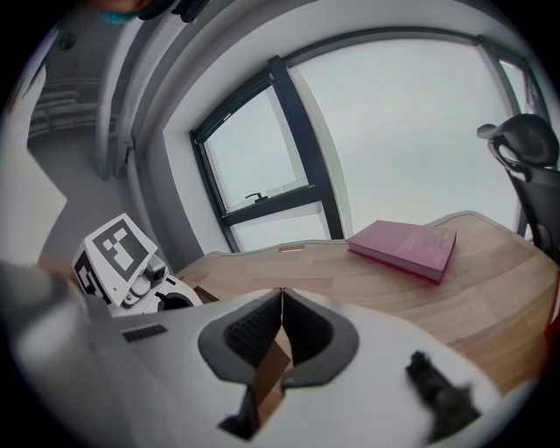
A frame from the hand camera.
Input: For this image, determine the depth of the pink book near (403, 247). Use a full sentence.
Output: From where the picture was taken, the pink book near (403, 247) is about 223 millimeters away.
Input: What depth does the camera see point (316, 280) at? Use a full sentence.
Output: Point (316, 280) appears at a camera distance of 288 millimeters.
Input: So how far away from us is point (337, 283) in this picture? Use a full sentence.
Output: As far as I can tell, point (337, 283) is 254 millimeters from the camera.
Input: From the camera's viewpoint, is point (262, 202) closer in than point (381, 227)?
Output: No.
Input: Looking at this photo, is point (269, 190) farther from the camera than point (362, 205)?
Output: Yes.
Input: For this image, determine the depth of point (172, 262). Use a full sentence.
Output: Seen from the camera, point (172, 262) lies at a depth of 1193 millimeters.
